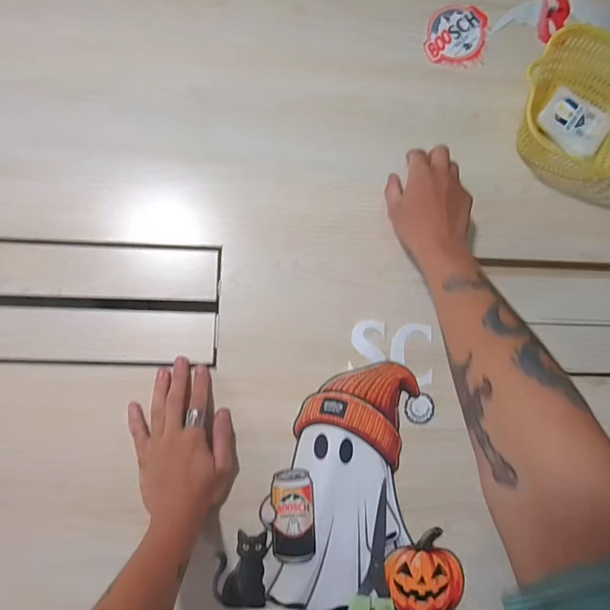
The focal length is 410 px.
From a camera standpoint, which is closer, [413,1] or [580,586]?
[580,586]

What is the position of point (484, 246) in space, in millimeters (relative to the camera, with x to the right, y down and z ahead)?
(232, -76, 525)

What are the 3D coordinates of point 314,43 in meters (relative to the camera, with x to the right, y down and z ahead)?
(0.013, -0.341, 0.529)

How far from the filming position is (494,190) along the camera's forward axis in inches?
21.20

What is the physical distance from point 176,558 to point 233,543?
0.12 meters

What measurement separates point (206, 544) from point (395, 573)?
0.22 metres

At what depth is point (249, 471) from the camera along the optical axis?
47.9 cm

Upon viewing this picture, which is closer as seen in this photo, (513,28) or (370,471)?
(370,471)

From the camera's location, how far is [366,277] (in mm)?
502

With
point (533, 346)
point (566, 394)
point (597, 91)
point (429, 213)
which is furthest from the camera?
point (597, 91)

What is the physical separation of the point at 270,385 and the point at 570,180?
1.529 feet

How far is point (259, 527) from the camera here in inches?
18.63

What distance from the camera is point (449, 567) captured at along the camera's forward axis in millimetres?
481

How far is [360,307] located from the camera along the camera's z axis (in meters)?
0.50

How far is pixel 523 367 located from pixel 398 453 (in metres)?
0.25

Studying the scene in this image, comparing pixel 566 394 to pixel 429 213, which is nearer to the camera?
pixel 566 394

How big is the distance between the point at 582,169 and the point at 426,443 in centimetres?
40.2

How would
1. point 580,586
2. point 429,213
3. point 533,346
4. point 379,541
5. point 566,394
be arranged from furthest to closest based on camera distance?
1. point 379,541
2. point 429,213
3. point 533,346
4. point 566,394
5. point 580,586

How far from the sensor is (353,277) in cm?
50.4

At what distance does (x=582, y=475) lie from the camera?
0.749ft

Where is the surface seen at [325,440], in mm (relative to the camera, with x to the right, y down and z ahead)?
(25, 161, 485)

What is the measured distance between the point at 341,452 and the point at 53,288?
39.7 cm

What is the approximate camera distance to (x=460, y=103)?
54.1 cm
